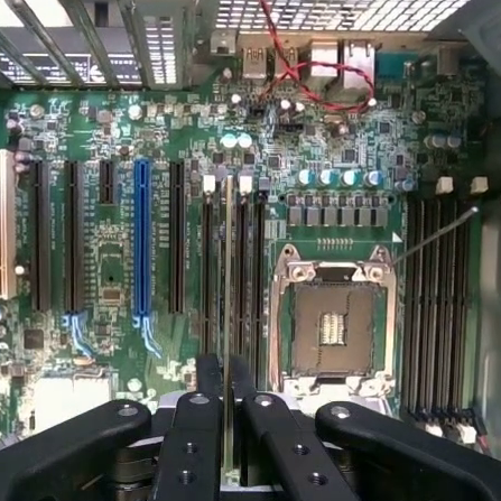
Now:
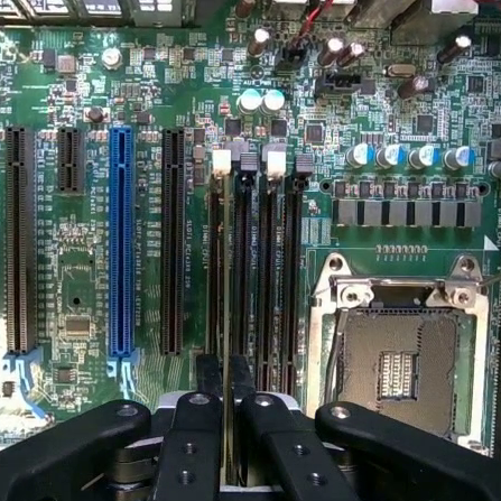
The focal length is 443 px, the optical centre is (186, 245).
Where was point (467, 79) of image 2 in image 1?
[379, 124]
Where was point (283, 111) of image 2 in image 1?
[252, 147]
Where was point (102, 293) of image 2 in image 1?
[129, 272]
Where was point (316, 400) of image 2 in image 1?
[276, 347]
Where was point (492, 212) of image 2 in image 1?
[398, 215]
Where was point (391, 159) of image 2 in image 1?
[325, 180]
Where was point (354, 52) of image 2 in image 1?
[298, 108]
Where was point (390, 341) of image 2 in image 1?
[327, 305]
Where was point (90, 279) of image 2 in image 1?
[120, 263]
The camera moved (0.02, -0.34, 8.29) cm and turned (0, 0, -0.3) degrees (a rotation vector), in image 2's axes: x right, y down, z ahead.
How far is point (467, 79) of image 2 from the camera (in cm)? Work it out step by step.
Same point in image 1: (379, 124)
Lens distortion: too large to triangulate
Depth ≈ 17.9 cm
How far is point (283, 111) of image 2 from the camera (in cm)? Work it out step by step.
Same point in image 1: (252, 147)
Lens distortion: small
Without the rotation = (252, 147) rotated by (0, 0, 0.3) degrees = (253, 147)
Parallax in y = 147 - 111 = 36 px
Pixels from centre = 147 - 245 = -98 px
Depth = (focal length * move down - pixels from centre * move ahead) / parallax = (443 * (-0.34) - (-98) * 8.29) / 36 = (-150.62 - (-812.42)) / 36 = 661.8 / 36 = 18.4 cm
